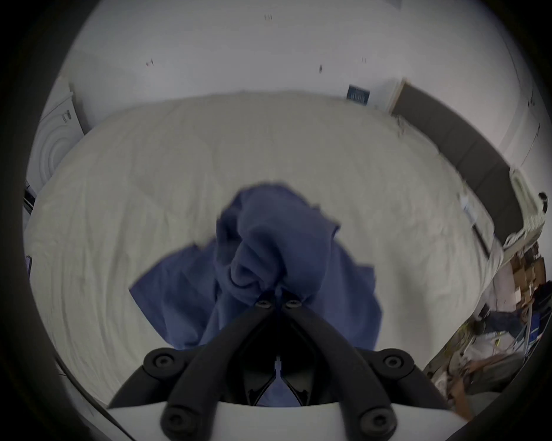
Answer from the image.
* **more distant: pixel (296, 136) or pixel (146, 253):** Pixel (296, 136).
* **Distance (pixel (372, 88), pixel (194, 140)):** 1188 mm.
* **pixel (386, 139) to pixel (370, 223) dist:** 472 mm.
* **sensor-to-pixel (370, 223) distance:** 268 mm.
* **depth diff pixel (372, 88) - pixel (194, 140):** 419 mm.
* **Euclidean distance pixel (146, 253) to pixel (296, 136):** 419 mm.
